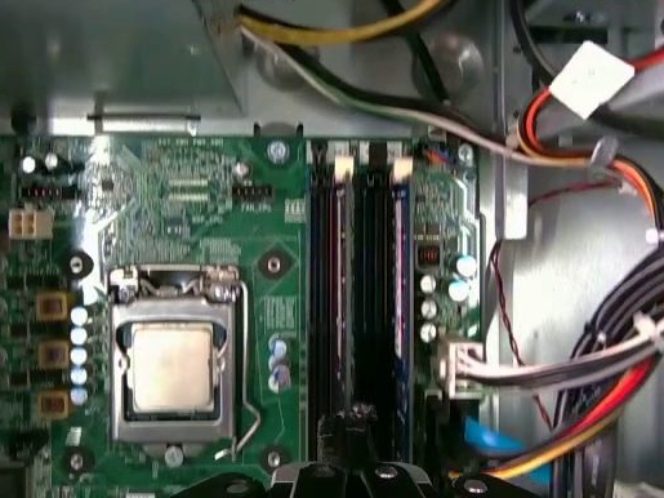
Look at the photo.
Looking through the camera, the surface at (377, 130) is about 20.5 centimetres away.
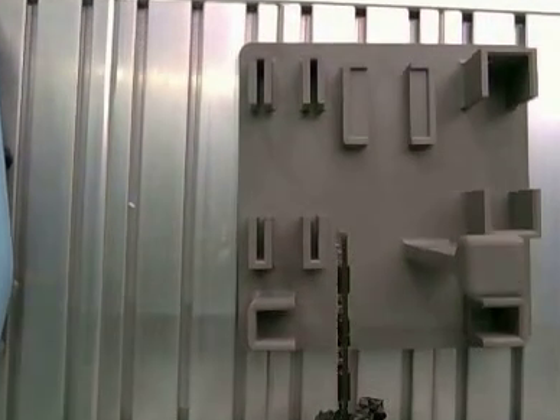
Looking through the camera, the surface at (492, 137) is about 40.2 centimetres away.
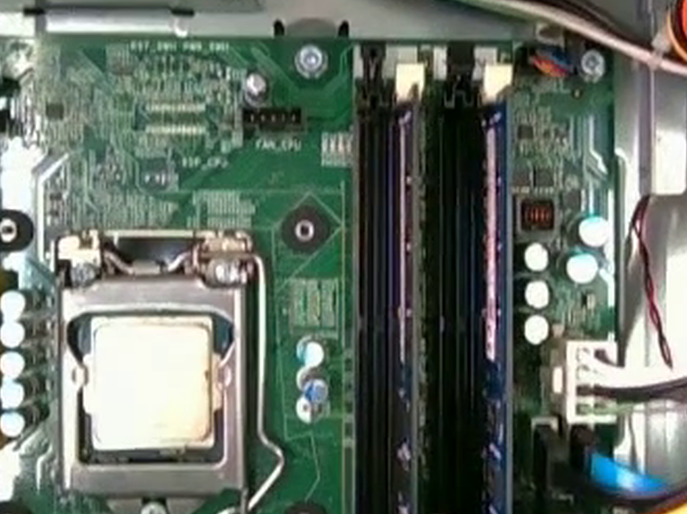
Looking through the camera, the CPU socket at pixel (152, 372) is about 20.5 centimetres away.
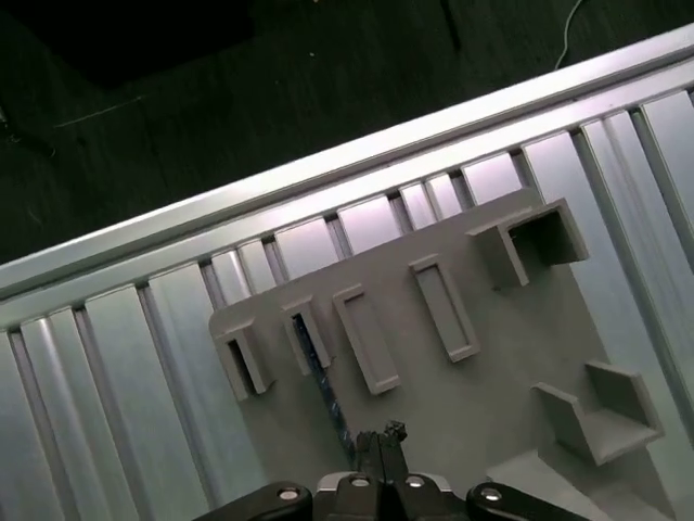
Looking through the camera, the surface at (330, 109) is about 106.1 centimetres away.
